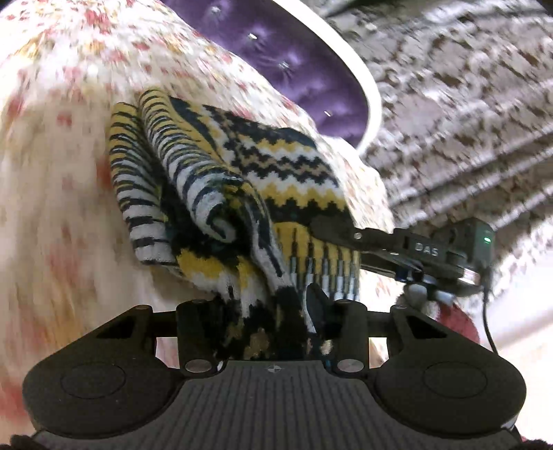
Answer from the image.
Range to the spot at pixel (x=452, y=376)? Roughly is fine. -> It's roughly 0.05 meters from the lens.
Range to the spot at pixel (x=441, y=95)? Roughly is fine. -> It's roughly 0.53 meters from the lens.
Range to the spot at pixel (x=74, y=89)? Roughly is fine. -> It's roughly 0.13 meters from the lens.
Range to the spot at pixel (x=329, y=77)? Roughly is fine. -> It's roughly 0.49 meters from the lens.
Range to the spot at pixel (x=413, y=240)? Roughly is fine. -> It's roughly 0.16 meters from the lens.
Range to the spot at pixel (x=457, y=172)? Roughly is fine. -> It's roughly 0.69 meters from the lens.
